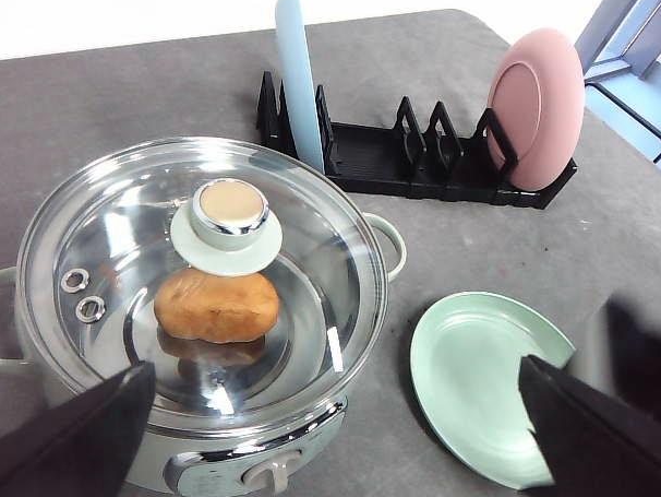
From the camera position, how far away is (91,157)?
561mm

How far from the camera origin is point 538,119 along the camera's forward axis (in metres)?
0.58

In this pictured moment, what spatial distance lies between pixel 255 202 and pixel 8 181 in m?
0.35

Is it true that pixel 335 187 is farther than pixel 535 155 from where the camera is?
No

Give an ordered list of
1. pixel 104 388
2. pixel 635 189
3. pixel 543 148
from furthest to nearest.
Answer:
pixel 635 189
pixel 543 148
pixel 104 388

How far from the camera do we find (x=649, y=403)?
0.24 metres

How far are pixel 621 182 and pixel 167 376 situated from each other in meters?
0.75

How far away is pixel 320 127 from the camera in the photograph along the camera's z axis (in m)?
0.60

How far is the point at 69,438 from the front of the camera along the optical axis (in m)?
0.08

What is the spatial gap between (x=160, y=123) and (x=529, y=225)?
1.636ft

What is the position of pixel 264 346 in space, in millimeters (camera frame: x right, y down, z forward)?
(-57, 86, 433)

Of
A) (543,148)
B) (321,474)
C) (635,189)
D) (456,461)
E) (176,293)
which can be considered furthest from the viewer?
(635,189)

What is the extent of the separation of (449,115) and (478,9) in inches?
18.75

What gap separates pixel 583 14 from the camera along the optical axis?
1.42 metres

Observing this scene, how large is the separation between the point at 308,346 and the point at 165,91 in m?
0.42

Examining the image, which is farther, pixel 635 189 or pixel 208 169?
pixel 635 189

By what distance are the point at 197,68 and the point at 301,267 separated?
39.5cm

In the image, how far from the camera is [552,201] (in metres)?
0.72

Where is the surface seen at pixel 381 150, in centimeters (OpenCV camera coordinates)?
(7.1, -13.7, 68.8)

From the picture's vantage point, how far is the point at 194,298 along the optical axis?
37.0cm

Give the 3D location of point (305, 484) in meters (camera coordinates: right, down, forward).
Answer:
(-0.020, 0.190, 0.400)

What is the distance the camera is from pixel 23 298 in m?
0.30

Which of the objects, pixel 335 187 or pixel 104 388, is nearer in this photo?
pixel 104 388
